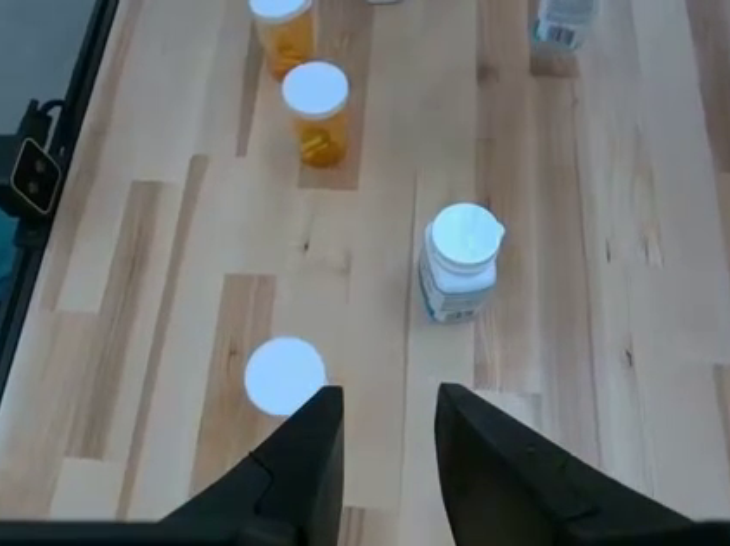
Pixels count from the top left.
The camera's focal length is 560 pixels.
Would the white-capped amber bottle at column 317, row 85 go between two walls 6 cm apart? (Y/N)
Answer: Y
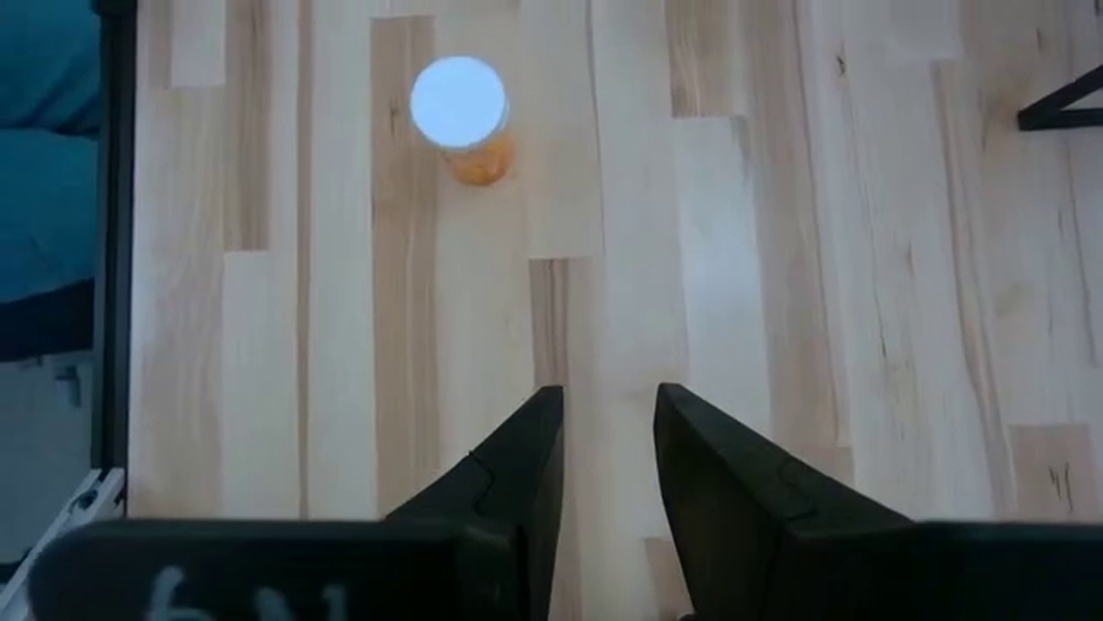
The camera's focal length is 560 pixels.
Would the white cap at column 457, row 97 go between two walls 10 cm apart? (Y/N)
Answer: Y
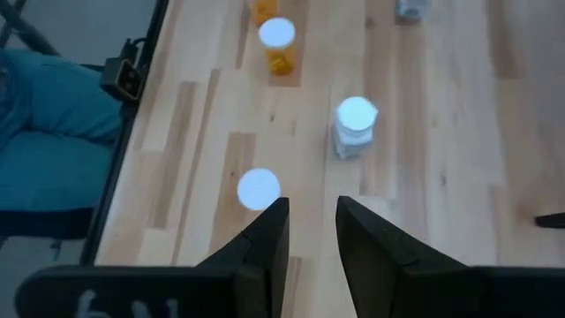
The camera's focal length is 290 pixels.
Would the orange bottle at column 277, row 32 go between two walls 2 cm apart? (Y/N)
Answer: N
